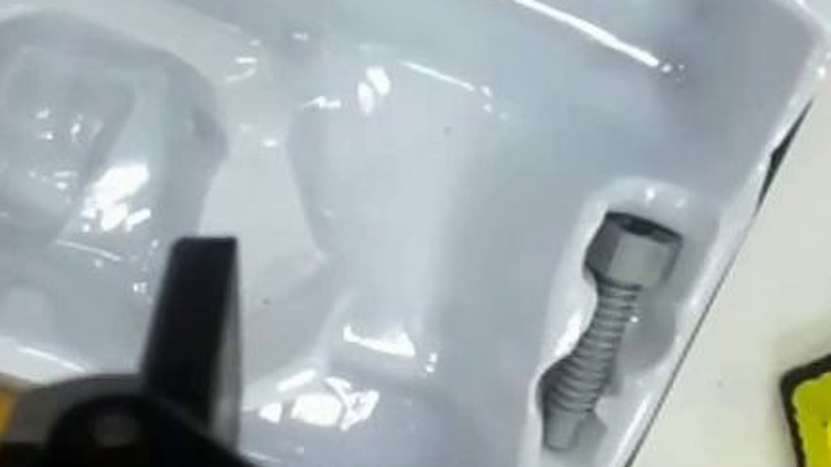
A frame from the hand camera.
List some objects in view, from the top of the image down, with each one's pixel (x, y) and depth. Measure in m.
gray plastic nut: [626, 250], 0.289 m
gray plastic screw: [628, 256], 0.289 m

